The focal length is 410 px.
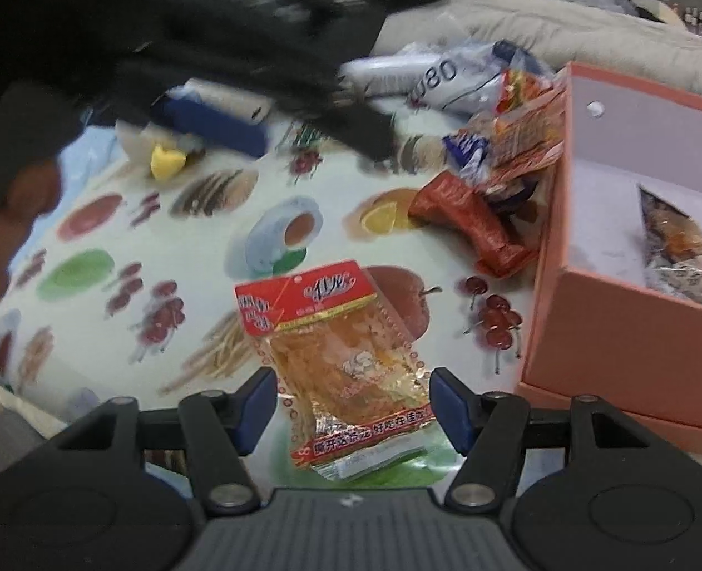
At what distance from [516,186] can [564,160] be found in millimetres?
84

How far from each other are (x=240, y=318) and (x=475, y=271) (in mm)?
191

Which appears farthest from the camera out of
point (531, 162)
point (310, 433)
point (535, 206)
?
point (535, 206)

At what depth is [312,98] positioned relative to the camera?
0.107 metres

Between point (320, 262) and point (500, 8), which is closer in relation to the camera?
point (320, 262)

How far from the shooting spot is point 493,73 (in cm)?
44.0

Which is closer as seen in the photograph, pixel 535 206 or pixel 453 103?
pixel 535 206

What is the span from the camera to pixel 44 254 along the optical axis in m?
0.416

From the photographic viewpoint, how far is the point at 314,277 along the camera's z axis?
0.323m

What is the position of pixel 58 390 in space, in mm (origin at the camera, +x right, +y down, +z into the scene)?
(-251, 92, 281)

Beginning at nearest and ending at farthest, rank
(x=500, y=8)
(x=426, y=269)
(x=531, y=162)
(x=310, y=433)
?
1. (x=310, y=433)
2. (x=531, y=162)
3. (x=426, y=269)
4. (x=500, y=8)

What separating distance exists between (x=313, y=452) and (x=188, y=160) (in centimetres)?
45.3

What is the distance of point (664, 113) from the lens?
0.321m

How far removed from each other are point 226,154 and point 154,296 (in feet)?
0.834

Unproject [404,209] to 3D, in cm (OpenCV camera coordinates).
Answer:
(5.1, -7.2, 38.8)

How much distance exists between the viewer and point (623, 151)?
37.7 centimetres

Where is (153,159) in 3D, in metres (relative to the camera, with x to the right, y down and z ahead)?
(-0.242, -0.154, 0.449)

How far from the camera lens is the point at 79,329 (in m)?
0.317

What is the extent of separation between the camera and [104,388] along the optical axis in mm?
276

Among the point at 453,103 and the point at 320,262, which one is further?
the point at 453,103

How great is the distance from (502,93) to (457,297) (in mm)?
267

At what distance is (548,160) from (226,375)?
0.277 m

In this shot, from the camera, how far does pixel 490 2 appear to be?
67.3 cm
